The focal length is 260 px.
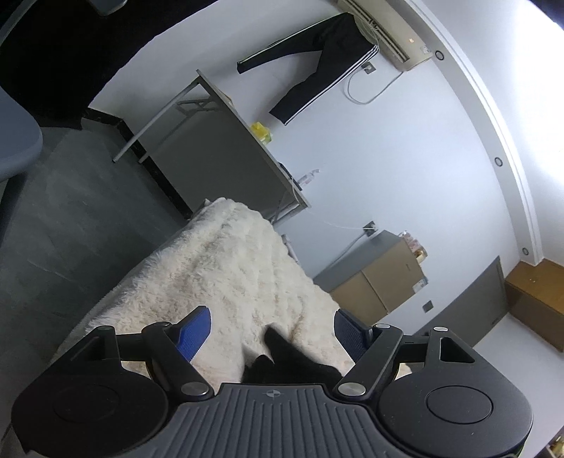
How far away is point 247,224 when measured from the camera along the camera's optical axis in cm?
74.5

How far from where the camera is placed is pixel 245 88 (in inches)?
63.54

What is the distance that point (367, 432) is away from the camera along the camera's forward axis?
0.046 m

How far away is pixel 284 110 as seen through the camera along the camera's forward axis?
1.582 m

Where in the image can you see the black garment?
(282, 359)

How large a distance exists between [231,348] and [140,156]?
6.243 feet

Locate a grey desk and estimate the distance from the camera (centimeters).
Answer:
[218,141], 171.2 centimeters

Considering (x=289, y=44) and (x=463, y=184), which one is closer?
(x=289, y=44)

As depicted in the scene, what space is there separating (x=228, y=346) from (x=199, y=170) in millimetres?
1692

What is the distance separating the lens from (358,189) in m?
1.799

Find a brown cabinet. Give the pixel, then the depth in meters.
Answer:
[380,282], 1.537 meters

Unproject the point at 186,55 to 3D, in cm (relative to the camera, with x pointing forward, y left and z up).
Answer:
(147.8, 62.9, 143.8)

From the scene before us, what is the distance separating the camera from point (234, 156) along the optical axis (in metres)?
1.741

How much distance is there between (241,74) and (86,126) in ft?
3.699

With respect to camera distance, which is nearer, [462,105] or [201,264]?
[201,264]

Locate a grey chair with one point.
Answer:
[14, 141]

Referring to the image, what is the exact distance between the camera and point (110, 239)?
1006 mm

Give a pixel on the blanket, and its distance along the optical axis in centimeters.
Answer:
(229, 267), 42.1 centimeters

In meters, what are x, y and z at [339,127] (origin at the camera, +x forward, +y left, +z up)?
(1.688, -0.473, 0.875)

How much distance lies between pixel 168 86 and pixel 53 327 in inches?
70.88

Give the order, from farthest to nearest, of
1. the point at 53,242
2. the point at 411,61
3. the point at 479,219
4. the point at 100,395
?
the point at 479,219 → the point at 411,61 → the point at 53,242 → the point at 100,395

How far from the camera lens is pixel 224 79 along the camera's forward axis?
159.3 centimetres
